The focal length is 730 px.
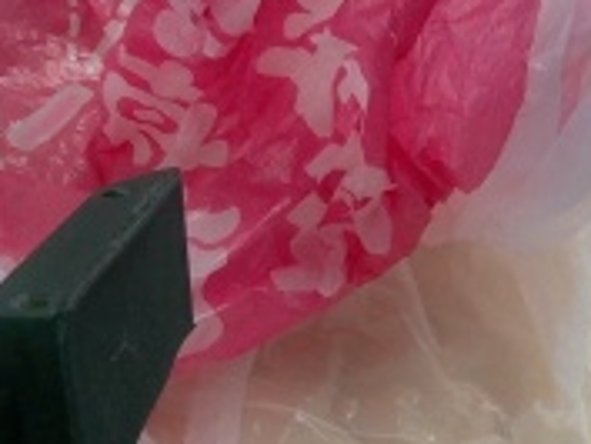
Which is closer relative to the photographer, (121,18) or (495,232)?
(495,232)

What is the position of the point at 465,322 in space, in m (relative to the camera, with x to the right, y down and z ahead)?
(0.044, 0.025, 0.183)

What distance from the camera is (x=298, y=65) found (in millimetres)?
139

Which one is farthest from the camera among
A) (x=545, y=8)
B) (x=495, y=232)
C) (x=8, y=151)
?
(x=8, y=151)

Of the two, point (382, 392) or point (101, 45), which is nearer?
point (382, 392)

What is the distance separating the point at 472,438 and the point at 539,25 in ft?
0.338

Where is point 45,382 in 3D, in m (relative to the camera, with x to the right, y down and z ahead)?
(-0.023, 0.015, 0.070)

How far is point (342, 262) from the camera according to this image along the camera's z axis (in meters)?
0.151

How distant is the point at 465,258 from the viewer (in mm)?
185

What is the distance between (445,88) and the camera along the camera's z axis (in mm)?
118

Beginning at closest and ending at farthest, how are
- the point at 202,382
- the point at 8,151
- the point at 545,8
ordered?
the point at 545,8 < the point at 202,382 < the point at 8,151

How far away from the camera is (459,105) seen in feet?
0.387

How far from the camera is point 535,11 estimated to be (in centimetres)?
10.8

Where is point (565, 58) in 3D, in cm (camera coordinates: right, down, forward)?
(4.3, -2.6, 10.9)

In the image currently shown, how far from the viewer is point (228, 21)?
5.27 inches

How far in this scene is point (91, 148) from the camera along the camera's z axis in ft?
0.699

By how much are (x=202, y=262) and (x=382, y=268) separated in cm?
4.0

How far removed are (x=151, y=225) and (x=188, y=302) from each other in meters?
0.020

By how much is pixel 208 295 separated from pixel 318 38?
0.169 feet

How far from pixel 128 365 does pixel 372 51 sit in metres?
0.068

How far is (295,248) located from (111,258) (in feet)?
0.231

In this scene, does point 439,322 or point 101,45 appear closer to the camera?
point 439,322

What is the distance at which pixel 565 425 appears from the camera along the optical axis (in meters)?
0.169
